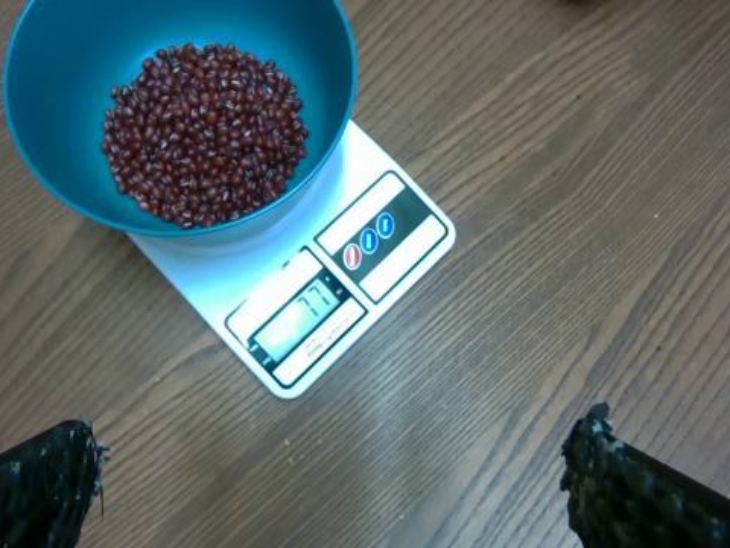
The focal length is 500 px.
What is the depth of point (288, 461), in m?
0.294
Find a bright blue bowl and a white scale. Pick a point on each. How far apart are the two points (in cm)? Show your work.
Bright blue bowl: pixel (178, 110), depth ≈ 28.2 cm
White scale: pixel (336, 289), depth ≈ 29.9 cm
Difference in the image plane ≈ 13.7 cm
Depth difference = 29.9 - 28.2 = 1.7 cm
Straight-line distance = √(difference in the image plane² + depth difference²) = √(13.7² + 1.7²) = 13.8 cm
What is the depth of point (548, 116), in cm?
34.9
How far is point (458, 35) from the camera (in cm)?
36.1
